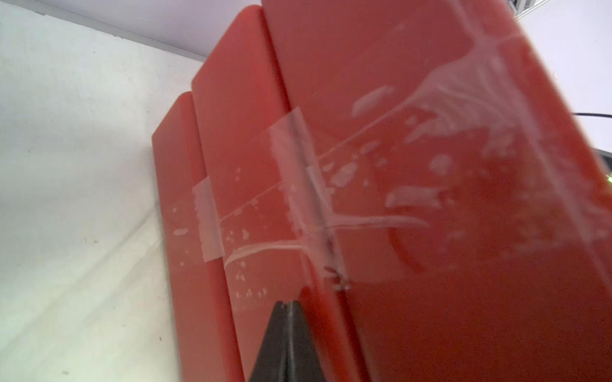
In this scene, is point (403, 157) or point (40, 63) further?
point (40, 63)

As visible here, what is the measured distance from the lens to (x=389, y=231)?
79mm

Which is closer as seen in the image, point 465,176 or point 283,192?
point 465,176

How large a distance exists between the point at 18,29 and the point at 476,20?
278 millimetres

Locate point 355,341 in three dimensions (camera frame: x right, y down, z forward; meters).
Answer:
(0.017, 0.049, 0.086)

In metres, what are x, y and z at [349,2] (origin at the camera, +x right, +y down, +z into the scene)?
(0.015, -0.063, 0.084)

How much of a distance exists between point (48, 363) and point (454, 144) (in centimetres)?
21.4

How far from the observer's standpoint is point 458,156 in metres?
0.07

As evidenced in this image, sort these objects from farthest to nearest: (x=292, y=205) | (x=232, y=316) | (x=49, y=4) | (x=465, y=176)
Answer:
(x=49, y=4) → (x=232, y=316) → (x=292, y=205) → (x=465, y=176)

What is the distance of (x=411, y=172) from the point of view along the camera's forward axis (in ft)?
0.24

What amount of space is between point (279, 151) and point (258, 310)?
6.9 centimetres

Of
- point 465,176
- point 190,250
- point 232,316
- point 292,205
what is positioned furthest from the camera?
point 190,250

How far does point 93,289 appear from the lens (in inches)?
5.73

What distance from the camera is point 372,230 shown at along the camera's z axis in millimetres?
82

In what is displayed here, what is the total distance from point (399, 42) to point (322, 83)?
0.03m

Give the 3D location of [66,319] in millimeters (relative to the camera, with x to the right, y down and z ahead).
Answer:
(-141, 71, 133)

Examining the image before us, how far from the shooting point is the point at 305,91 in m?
0.10

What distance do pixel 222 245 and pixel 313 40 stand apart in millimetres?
104

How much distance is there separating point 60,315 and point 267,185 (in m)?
0.15

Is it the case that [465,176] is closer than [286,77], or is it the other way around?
[465,176]

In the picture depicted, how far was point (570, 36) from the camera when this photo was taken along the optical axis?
518 millimetres

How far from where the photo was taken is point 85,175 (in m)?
0.16

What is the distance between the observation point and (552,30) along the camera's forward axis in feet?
1.74
